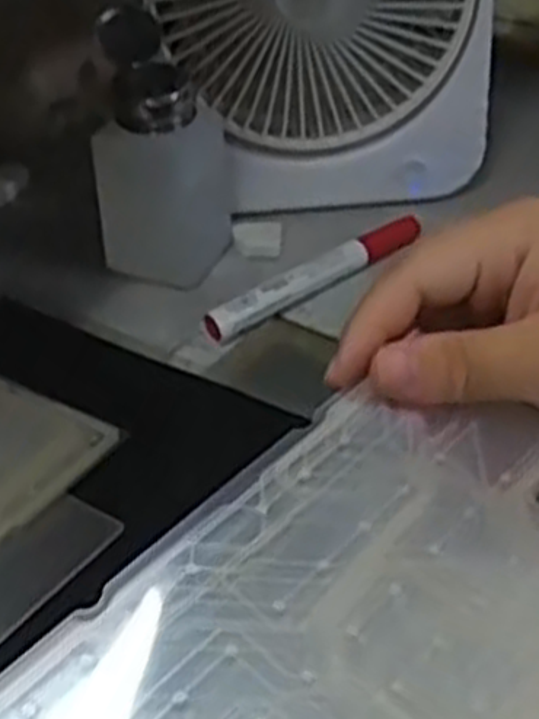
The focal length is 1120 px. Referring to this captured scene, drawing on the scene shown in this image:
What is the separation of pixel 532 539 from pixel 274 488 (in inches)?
3.11

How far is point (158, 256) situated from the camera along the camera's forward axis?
59.4 centimetres

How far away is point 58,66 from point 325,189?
0.247m

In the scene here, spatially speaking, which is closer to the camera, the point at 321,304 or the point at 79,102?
the point at 321,304

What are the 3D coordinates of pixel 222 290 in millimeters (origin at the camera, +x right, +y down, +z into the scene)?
(-25, -36, 588)

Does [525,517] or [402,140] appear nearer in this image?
[525,517]

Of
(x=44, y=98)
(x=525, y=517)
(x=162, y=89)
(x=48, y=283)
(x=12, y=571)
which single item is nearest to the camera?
(x=525, y=517)

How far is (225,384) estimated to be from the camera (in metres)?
0.525

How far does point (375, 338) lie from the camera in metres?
0.351

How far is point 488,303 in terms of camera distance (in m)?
0.362

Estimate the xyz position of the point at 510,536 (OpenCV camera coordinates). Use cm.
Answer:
(7.2, 5.3, 33.3)

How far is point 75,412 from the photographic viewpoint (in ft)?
1.617

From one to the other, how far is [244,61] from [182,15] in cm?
4.1

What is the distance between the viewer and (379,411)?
13.79 inches

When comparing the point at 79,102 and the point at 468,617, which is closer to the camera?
the point at 468,617

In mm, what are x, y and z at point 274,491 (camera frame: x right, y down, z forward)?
(1, 38, 326)

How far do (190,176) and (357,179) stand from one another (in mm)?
105

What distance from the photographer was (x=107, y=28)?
546 mm

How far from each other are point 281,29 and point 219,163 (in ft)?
0.250

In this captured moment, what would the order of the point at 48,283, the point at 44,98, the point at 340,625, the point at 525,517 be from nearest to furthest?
the point at 340,625 → the point at 525,517 → the point at 48,283 → the point at 44,98

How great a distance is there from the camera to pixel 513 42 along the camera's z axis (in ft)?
2.952

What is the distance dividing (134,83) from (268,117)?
11.2 centimetres

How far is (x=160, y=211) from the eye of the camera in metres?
0.582
